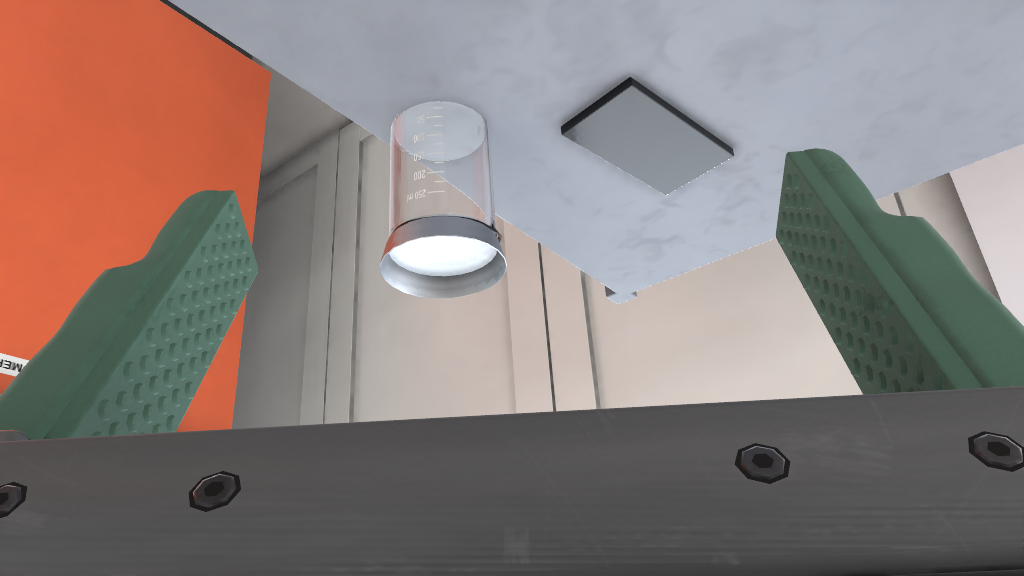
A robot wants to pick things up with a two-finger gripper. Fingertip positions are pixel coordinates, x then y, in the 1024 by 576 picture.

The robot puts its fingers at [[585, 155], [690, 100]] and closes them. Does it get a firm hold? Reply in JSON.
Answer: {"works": true}

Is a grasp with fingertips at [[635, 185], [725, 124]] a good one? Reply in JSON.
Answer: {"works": true}

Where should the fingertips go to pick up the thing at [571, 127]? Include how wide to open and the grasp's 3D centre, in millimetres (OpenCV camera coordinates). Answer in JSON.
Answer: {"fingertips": [[604, 167], [698, 106]], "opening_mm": 87, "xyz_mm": [99, -108, 564]}

